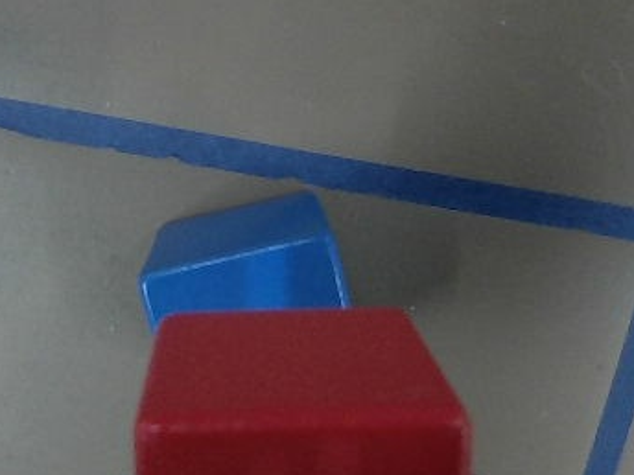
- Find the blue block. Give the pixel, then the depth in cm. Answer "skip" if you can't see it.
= (x=242, y=262), 20.7 cm
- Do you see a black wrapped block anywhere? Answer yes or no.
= no
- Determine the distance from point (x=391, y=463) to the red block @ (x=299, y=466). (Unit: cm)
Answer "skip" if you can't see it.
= 1.4
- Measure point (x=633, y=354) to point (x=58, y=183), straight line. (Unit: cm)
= 18.3
